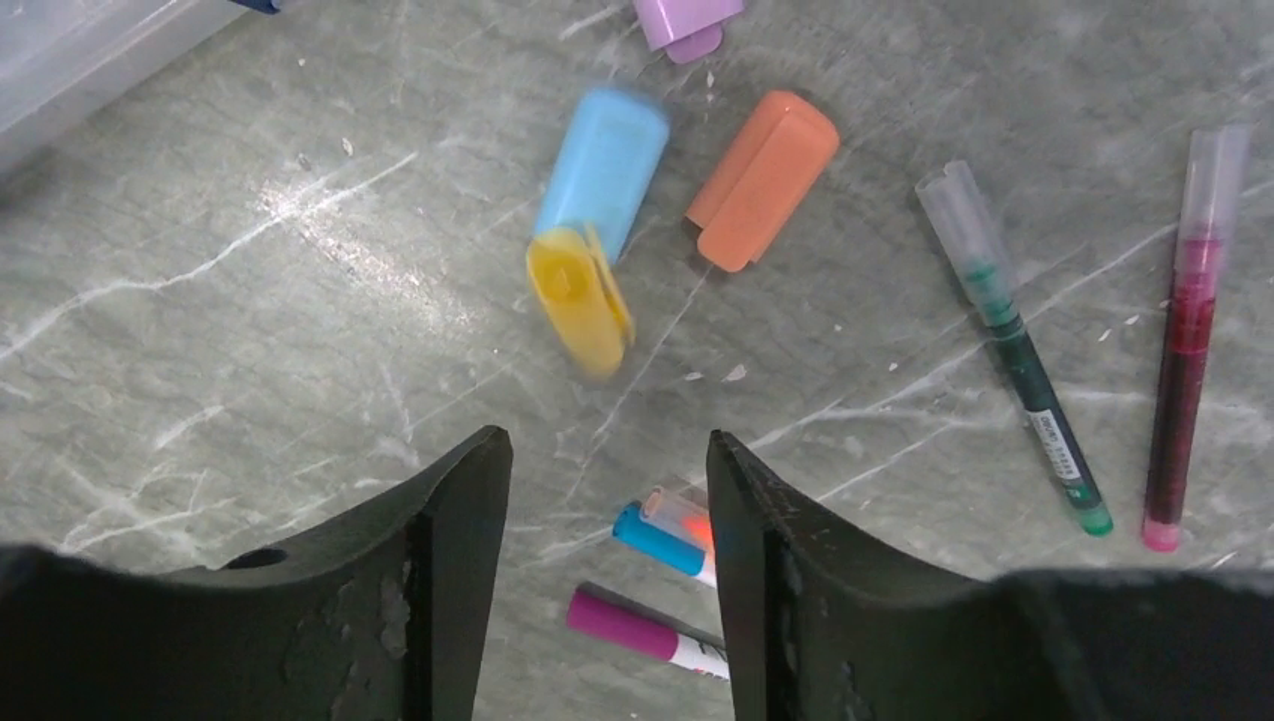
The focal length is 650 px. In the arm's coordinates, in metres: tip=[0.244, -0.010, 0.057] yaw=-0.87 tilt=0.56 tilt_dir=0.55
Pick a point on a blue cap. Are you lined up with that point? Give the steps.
Blue cap: at (634, 532)
Spot straight below the gripper: (601, 369)
Error right in the image ≈ 0.010 m
Error up in the image ≈ -0.054 m
Image right, in the arm's axes = (cos(yaw), sin(yaw)) = (cos(-0.87), sin(-0.87)) = (0.645, -0.764)
Image up, in the arm's axes = (-sin(yaw), cos(yaw)) = (0.764, 0.645)
Move = error right · image right + error up · image up = 0.010 · (0.645, -0.764) + (-0.054) · (0.764, 0.645) = (-0.035, -0.042) m
Target = tip + move = (0.244, -0.010) + (-0.035, -0.042) = (0.209, -0.052) m
Distance to move = √((-0.035)² + (-0.042)²) = 0.055 m
Lined up (within 0.02 m)? 0.055 ≥ 0.02, so no
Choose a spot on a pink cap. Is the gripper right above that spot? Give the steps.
Pink cap: at (670, 36)
Spot straight below the gripper: (601, 369)
Error right in the image ≈ 0.017 m
Error up in the image ≈ 0.088 m
Image right, in the arm's axes = (cos(yaw), sin(yaw)) = (cos(-0.87), sin(-0.87)) = (0.645, -0.764)
Image up, in the arm's axes = (-sin(yaw), cos(yaw)) = (0.764, 0.645)
Move = error right · image right + error up · image up = 0.017 · (0.645, -0.764) + 0.088 · (0.764, 0.645) = (0.078, 0.044) m
Target = tip + move = (0.244, -0.010) + (0.078, 0.044) = (0.322, 0.034) m
Distance to move = √(0.078² + 0.044²) = 0.090 m
Lined up (within 0.02 m)? 0.090 ≥ 0.02, so no
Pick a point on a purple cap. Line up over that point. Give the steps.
Purple cap: at (598, 619)
Spot straight below the gripper: (601, 369)
Error right in the image ≈ -0.002 m
Error up in the image ≈ -0.090 m
Image right, in the arm's axes = (cos(yaw), sin(yaw)) = (cos(-0.87), sin(-0.87)) = (0.645, -0.764)
Image up, in the arm's axes = (-sin(yaw), cos(yaw)) = (0.764, 0.645)
Move = error right · image right + error up · image up = -0.002 · (0.645, -0.764) + (-0.090) · (0.764, 0.645) = (-0.070, -0.057) m
Target = tip + move = (0.244, -0.010) + (-0.070, -0.057) = (0.174, -0.067) m
Distance to move = √((-0.070)² + (-0.057)²) = 0.090 m
Lined up before the move (within 0.02 m)? 0.090 ≥ 0.02, so no
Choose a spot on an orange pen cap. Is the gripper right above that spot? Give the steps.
Orange pen cap: at (784, 143)
Spot straight below the gripper: (601, 369)
Error right in the image ≈ 0.045 m
Error up in the image ≈ 0.064 m
Image right, in the arm's axes = (cos(yaw), sin(yaw)) = (cos(-0.87), sin(-0.87)) = (0.645, -0.764)
Image up, in the arm's axes = (-sin(yaw), cos(yaw)) = (0.764, 0.645)
Move = error right · image right + error up · image up = 0.045 · (0.645, -0.764) + 0.064 · (0.764, 0.645) = (0.078, 0.007) m
Target = tip + move = (0.244, -0.010) + (0.078, 0.007) = (0.322, -0.003) m
Distance to move = √(0.078² + 0.007²) = 0.078 m
Lined up (within 0.02 m)? 0.078 ≥ 0.02, so no
